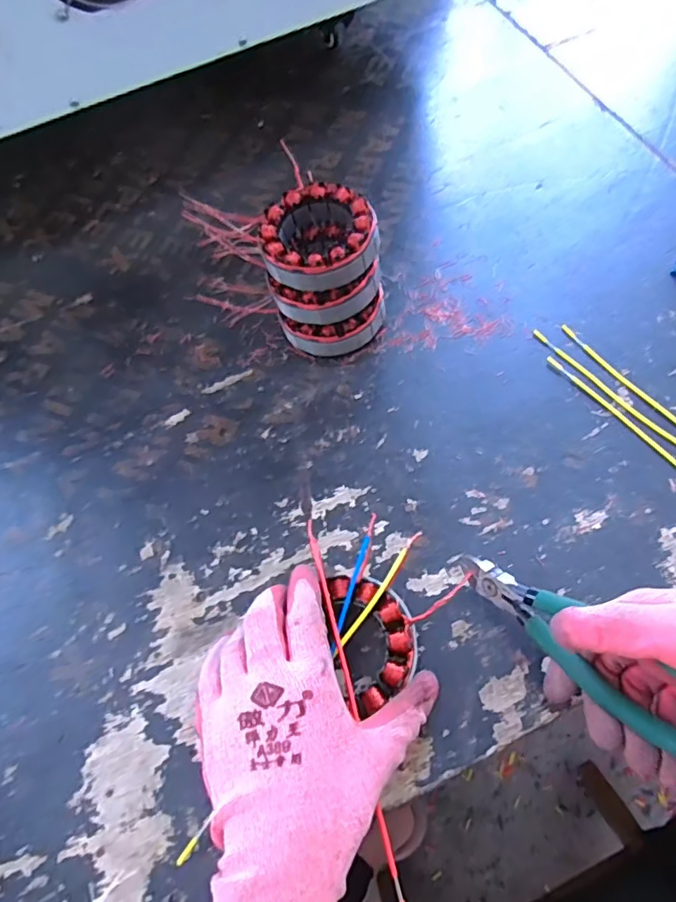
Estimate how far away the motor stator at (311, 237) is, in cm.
41.5
